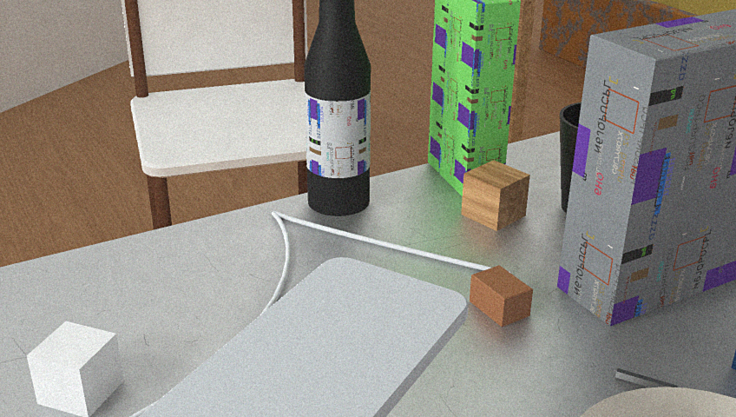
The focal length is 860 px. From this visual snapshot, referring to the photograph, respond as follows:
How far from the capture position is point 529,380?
23.77 inches

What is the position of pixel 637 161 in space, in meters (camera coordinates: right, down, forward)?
(0.186, -0.033, 0.594)

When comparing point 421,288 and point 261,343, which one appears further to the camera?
point 421,288

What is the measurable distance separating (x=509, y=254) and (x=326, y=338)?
0.381m

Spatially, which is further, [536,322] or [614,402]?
[536,322]

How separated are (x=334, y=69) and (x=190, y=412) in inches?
17.43

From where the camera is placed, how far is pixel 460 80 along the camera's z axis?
0.809m

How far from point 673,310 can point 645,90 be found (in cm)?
20.0

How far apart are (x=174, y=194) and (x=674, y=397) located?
216.8 centimetres

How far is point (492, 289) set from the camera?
657 millimetres

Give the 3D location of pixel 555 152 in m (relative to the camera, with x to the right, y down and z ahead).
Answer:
(0.206, -0.061, 0.942)

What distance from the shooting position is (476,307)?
681 millimetres

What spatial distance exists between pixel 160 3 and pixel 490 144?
132.1 centimetres

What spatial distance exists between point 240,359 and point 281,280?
0.321 m

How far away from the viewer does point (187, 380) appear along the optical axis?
372 millimetres

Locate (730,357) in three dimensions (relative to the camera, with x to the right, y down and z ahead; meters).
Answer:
(0.264, 0.109, 0.628)

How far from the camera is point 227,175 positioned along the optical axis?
2693 millimetres

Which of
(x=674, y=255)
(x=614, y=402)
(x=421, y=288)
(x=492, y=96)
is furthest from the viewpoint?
(x=492, y=96)

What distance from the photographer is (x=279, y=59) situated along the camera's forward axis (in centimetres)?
208.2

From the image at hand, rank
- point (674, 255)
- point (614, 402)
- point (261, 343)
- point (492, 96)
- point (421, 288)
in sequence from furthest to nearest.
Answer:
point (492, 96), point (674, 255), point (614, 402), point (421, 288), point (261, 343)

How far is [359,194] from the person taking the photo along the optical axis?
2.656 feet

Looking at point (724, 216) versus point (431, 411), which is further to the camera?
point (724, 216)

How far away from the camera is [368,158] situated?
0.805 meters
